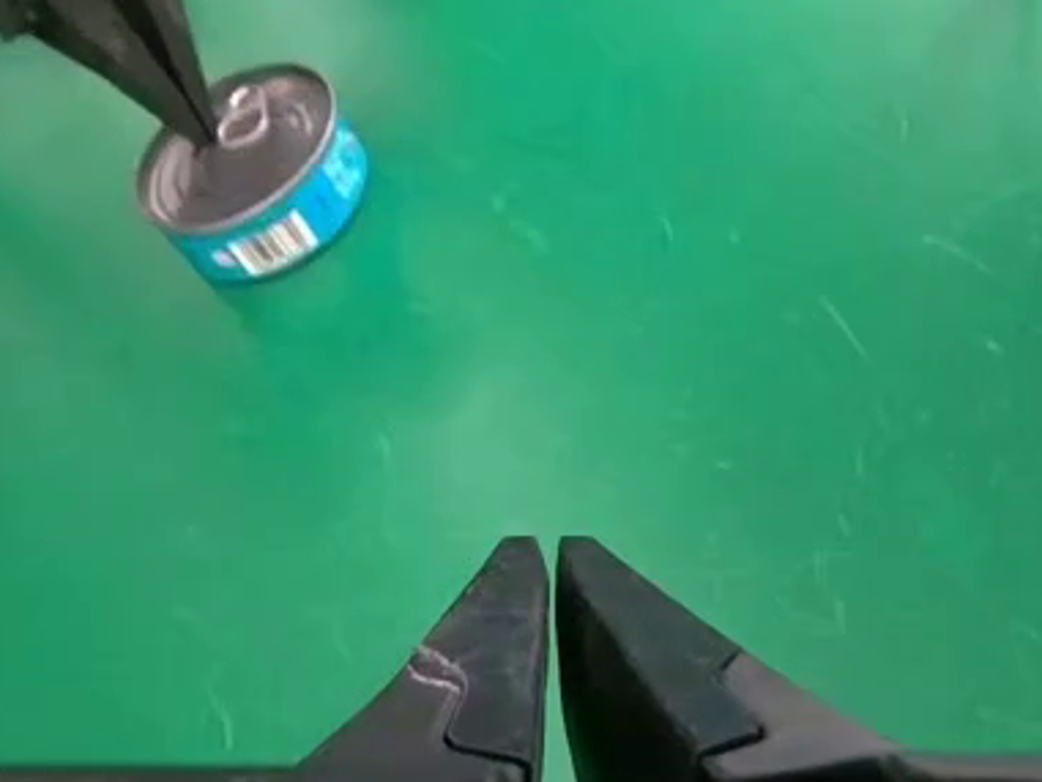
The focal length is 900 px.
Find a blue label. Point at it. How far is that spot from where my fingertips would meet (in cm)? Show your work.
Where the fingertips would meet: pixel (566, 582), depth ~ 10.9 cm
Blue label: pixel (239, 255), depth ~ 32.7 cm
Ahead = object depth - fingertip depth = 32.7 - 10.9 = 21.8 cm
Right of the fingertips ~ -9.9 cm
Down from the fingertips ~ -8.2 cm
Distance = sqrt(ahead**2 + right**2 + down**2) = sqrt(21.8**2 + (-9.9)**2 + (-8.2)**2) = 25.3 cm
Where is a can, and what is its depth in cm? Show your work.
Pixel: (250, 200)
Edge pixels: (175, 247), (336, 108)
Span in the image = sqrt((336 - 175)**2 + (247 - 108)**2) = 213 px
True span ~ 7.8 cm
Distance from the camera = focal length * true span / span in the image = 900 * 7.8 / 213 = 33.0 cm
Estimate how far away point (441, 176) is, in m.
0.335
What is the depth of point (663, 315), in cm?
27.2
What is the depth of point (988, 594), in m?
0.204
